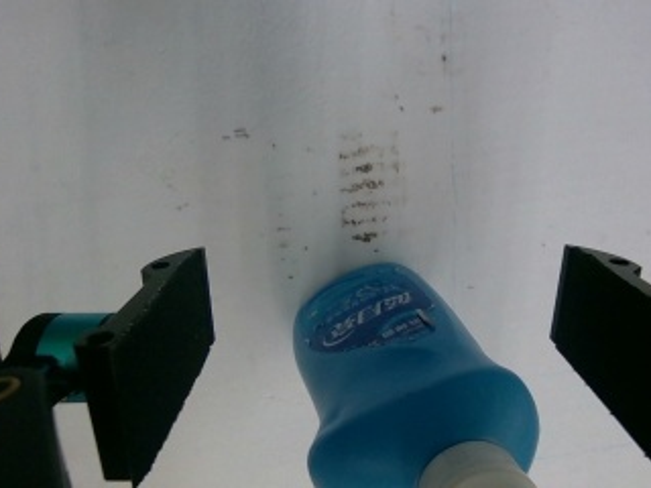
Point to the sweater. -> Not in view
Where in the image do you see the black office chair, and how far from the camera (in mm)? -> Not in view
Which is the more faraway one, point (548, 283) or the bottle at (401, 375)? -> Point (548, 283)
